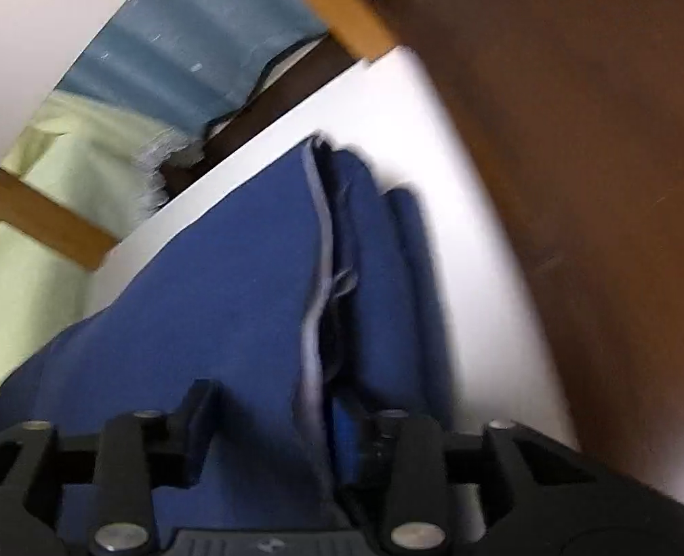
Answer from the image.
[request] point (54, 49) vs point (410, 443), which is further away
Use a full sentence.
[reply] Comparing how far point (54, 49) and point (410, 443) are from the camera, the farther is point (54, 49).
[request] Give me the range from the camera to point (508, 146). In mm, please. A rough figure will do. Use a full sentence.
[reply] Point (508, 146) sits 714 millimetres from the camera.
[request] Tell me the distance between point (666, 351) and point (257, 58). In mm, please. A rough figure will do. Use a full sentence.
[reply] The distance of point (666, 351) from point (257, 58) is about 1065 millimetres.
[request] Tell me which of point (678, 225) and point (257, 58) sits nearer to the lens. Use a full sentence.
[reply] In the comparison between point (678, 225) and point (257, 58), the closer to the camera is point (678, 225).
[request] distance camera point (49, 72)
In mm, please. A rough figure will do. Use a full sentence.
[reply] Relative to the camera, point (49, 72) sits at a depth of 300 millimetres.
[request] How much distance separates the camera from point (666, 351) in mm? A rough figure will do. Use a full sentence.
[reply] Seen from the camera, point (666, 351) lies at a depth of 484 millimetres.
